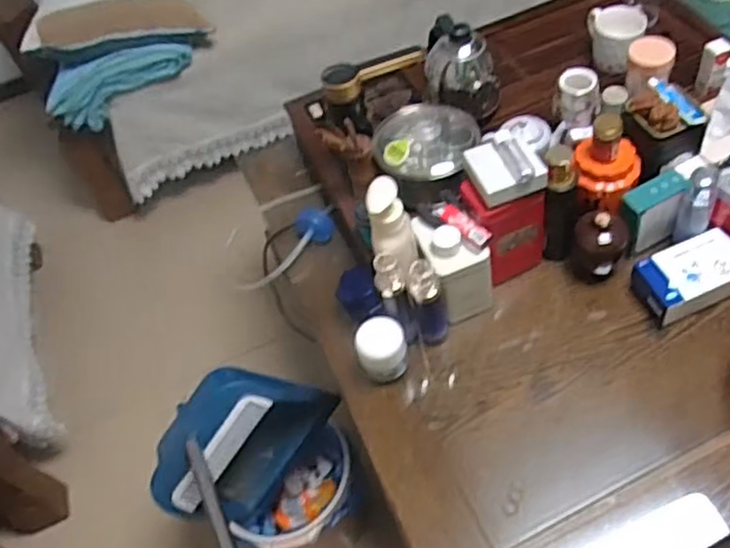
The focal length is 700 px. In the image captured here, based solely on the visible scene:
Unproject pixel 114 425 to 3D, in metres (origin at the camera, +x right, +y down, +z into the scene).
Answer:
(-0.566, 0.345, 1.663)

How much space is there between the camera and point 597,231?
104.2cm

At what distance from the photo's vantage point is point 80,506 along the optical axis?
5.299 ft

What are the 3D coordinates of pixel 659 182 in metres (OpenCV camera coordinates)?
(0.458, -0.142, 1.042)

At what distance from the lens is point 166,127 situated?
6.240 ft

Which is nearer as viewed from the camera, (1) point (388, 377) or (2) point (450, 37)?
(1) point (388, 377)

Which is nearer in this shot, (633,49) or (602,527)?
(602,527)

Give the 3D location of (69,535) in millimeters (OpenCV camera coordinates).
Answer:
(-633, 563, 1587)

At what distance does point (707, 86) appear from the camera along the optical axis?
118.5 centimetres

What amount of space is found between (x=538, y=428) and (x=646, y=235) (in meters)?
0.378

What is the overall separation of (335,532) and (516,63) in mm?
998

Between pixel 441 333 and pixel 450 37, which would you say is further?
pixel 450 37

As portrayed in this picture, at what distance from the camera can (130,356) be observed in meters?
1.686

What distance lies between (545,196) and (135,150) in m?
1.255

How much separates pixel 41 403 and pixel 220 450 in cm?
73.1

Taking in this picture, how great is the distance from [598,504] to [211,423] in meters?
0.579

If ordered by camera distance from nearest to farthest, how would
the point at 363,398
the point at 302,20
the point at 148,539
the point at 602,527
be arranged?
the point at 602,527 < the point at 363,398 < the point at 148,539 < the point at 302,20

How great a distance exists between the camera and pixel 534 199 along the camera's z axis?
3.310 ft

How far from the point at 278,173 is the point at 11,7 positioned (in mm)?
808

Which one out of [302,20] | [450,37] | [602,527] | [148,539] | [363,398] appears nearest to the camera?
[602,527]

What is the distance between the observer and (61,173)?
2.246 meters

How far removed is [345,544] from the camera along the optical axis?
1.403 metres

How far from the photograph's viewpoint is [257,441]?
1.294m
